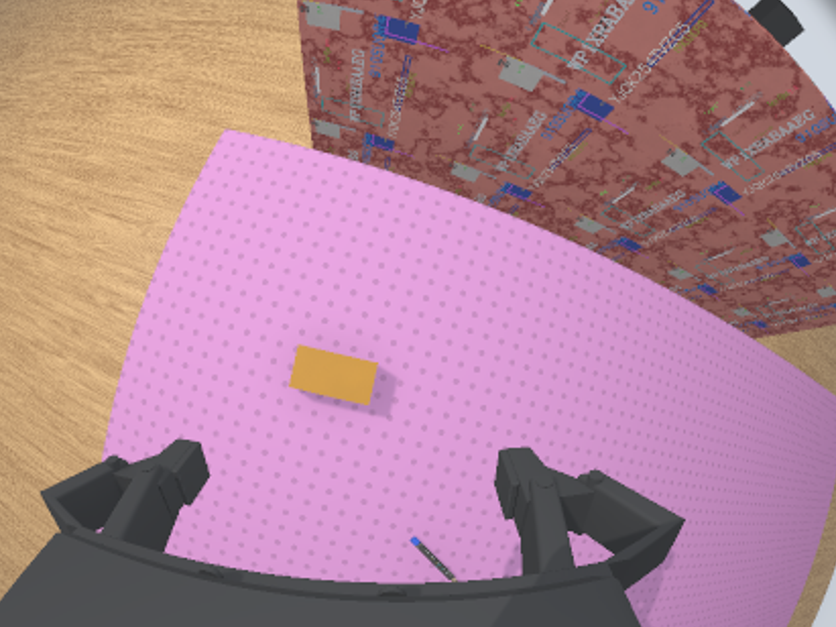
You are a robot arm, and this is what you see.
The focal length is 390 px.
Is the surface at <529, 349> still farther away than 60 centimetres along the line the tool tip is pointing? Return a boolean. False
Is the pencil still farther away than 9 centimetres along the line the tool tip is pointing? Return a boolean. True
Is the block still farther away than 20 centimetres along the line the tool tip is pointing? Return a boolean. True
